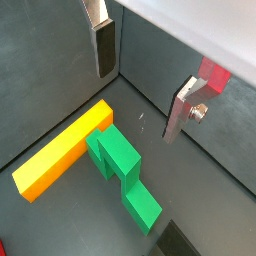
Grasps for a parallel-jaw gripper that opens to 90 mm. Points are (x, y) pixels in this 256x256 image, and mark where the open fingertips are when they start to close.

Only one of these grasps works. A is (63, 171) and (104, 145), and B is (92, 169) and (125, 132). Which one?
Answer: B

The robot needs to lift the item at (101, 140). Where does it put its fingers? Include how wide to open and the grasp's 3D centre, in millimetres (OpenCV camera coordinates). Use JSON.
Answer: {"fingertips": [[98, 174], [137, 148]], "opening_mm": 69, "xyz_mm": [-10, 37, 244]}

